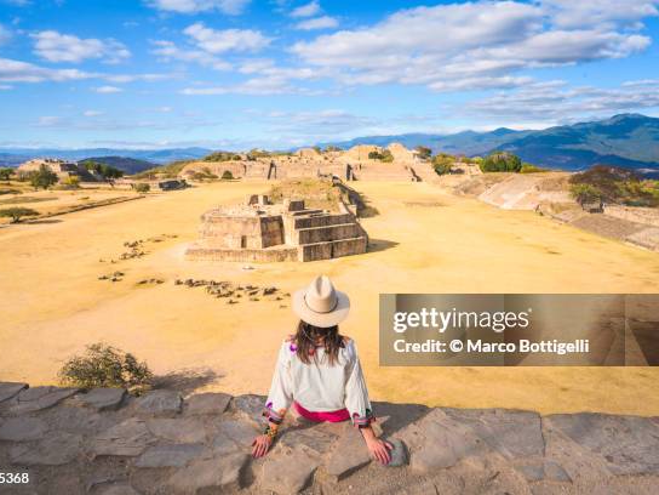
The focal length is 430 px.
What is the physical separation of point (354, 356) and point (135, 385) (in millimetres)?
5262

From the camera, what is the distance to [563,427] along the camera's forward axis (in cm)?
339

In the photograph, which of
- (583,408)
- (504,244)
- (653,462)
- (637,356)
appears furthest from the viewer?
(504,244)

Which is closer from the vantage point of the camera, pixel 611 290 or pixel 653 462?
pixel 653 462

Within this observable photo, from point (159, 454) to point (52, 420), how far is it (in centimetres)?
116

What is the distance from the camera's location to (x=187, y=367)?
8.04m

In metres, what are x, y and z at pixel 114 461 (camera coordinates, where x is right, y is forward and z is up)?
(-1.56, 3.07, -1.55)

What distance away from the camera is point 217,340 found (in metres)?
9.28

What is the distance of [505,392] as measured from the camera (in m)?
7.23

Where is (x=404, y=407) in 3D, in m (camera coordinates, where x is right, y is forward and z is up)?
(0.63, 3.72, -1.36)

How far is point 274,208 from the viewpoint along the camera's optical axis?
19.8 metres

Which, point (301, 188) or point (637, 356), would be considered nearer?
point (637, 356)

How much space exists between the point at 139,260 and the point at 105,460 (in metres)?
14.6

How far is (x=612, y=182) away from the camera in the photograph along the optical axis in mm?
31282

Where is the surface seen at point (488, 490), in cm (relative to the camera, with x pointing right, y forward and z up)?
(102, 282, -156)

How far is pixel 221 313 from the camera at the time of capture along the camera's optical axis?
35.8 feet

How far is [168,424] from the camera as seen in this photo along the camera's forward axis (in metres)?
3.46

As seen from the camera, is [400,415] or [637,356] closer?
[400,415]

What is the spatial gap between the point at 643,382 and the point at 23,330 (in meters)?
12.6

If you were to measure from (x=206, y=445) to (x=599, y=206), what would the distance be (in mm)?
30672

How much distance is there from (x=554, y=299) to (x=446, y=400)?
21.8 ft

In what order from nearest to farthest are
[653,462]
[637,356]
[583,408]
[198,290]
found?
[653,462], [583,408], [637,356], [198,290]

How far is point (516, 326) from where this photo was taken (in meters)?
9.73
